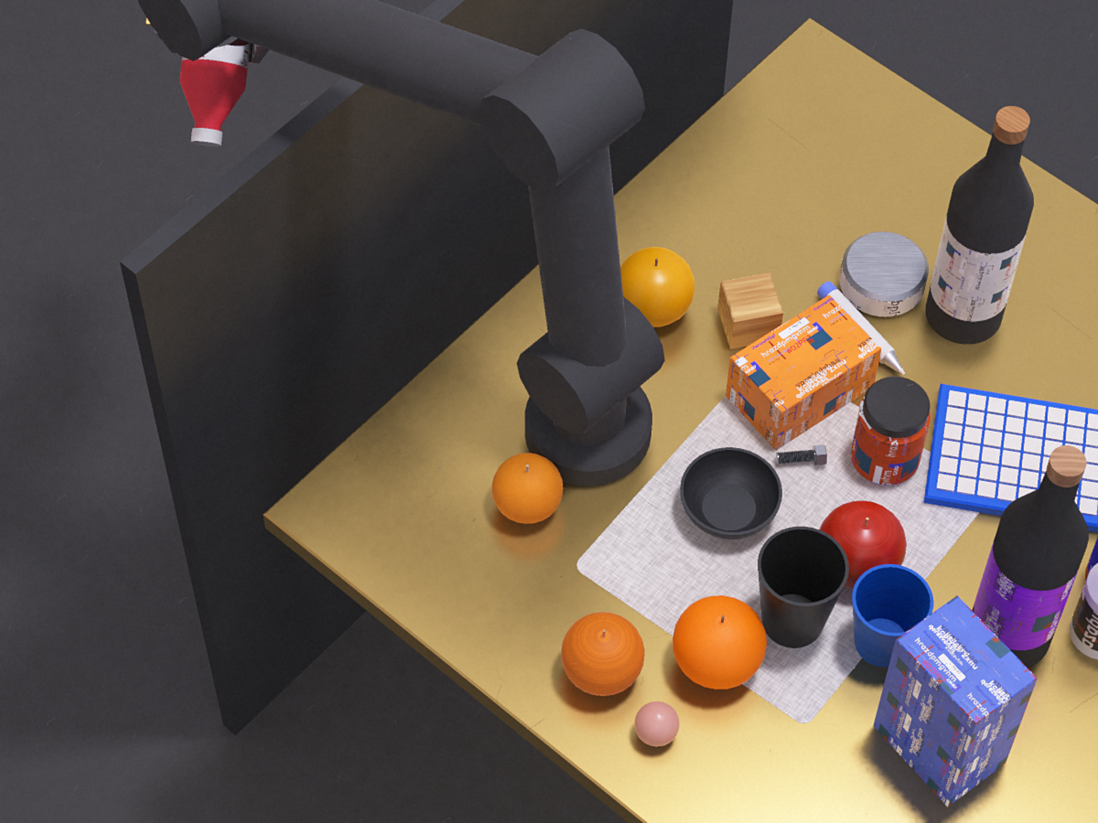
[INFO] direct distance the bottle at pixel [983, 238]–the cup at pixel [801, 580]: 0.4 m
[INFO] lens-to-ball at pixel [657, 723] distance: 2.3 m
[INFO] the bottle at pixel [983, 238] camera range: 2.4 m
[INFO] depth reading for the cup at pixel [801, 580]: 2.3 m
[INFO] nearer item, point [69, 754] vs point [921, 646]: point [921, 646]
[INFO] point [209, 628] distance to camera: 2.7 m
[INFO] point [754, 218] depth estimate: 2.6 m
